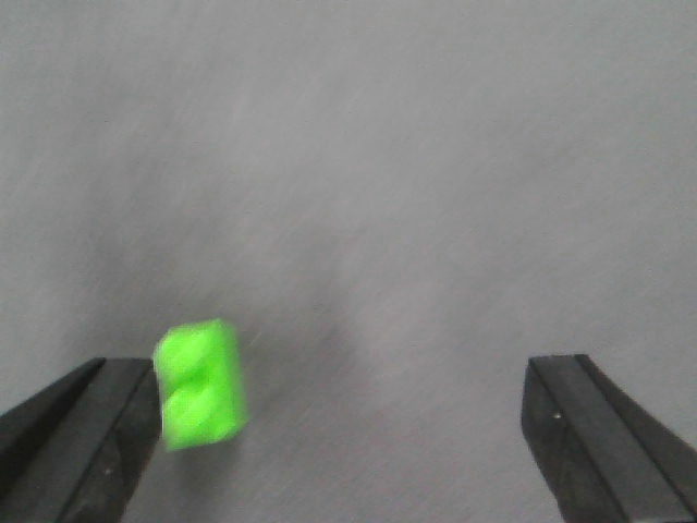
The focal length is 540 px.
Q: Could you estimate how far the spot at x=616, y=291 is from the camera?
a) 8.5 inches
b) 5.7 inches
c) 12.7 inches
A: c) 12.7 inches
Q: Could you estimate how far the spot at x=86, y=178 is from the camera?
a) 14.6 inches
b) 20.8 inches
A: a) 14.6 inches
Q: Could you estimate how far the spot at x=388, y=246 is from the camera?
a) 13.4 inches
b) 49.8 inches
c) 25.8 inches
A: a) 13.4 inches
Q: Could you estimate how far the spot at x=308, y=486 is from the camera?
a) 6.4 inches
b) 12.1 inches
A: b) 12.1 inches
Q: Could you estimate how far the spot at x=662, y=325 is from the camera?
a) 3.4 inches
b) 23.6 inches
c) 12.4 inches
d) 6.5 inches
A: c) 12.4 inches
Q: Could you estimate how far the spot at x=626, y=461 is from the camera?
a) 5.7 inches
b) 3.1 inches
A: b) 3.1 inches
